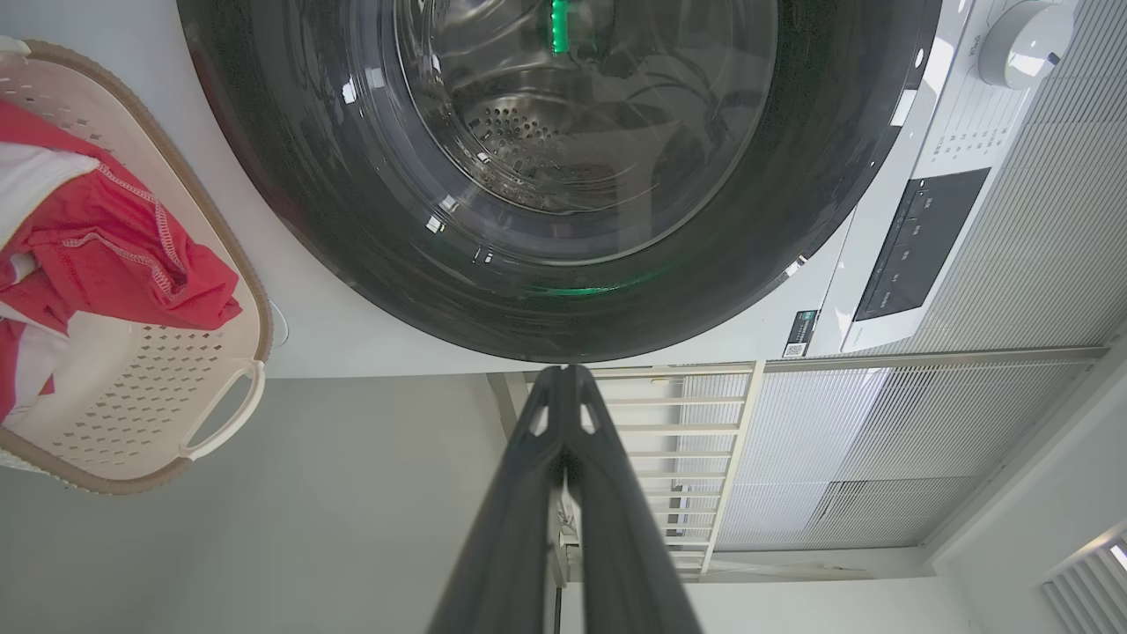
Input: The control panel length?
Output: 0.132 m
Input: Compute the norm of the vector from the control panel to the white dial.
Output: 0.157 m
